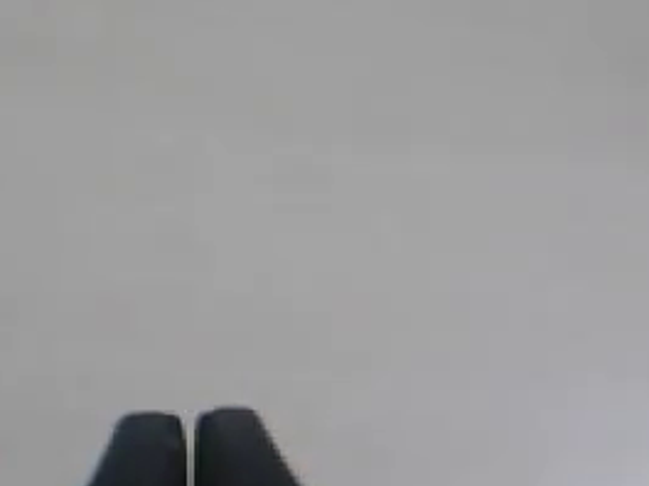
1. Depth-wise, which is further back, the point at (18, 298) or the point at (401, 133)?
the point at (401, 133)
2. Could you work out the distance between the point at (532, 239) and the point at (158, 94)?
0.146 m
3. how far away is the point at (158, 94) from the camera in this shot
0.412 m
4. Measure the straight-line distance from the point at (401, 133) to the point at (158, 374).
0.132 m
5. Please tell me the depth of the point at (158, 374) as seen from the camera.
0.380 m
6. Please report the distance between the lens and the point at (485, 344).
0.430 m
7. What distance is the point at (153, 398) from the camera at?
0.377 m
